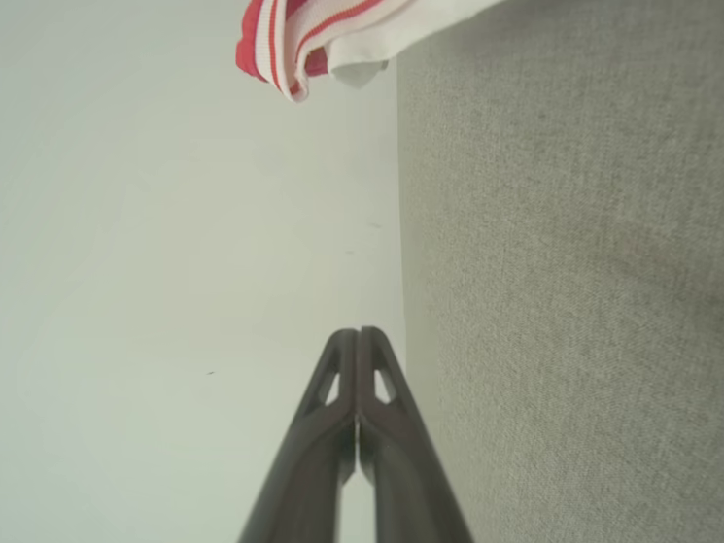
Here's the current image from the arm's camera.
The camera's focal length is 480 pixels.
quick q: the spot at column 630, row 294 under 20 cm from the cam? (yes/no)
yes
